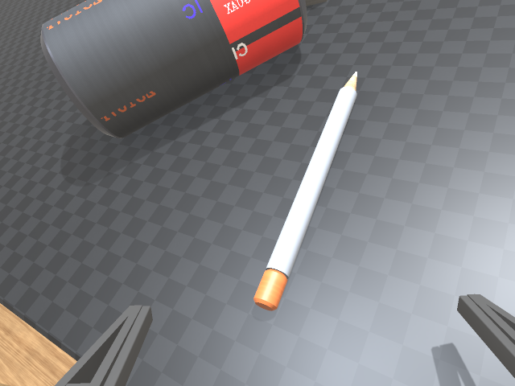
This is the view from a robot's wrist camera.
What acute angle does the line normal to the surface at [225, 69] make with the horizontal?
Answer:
About 26°.
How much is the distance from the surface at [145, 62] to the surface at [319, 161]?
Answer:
About 9.3 centimetres.
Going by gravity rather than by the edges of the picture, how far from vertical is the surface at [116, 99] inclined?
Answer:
About 2°.
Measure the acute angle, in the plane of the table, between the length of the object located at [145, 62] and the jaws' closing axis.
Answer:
About 20°.
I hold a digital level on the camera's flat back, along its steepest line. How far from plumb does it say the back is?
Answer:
About 48°.
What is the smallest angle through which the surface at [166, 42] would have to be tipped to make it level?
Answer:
About 68°.
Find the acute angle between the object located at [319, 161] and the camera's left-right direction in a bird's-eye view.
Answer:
About 66°.
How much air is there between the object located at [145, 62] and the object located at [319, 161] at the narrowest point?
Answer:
About 3.7 centimetres.
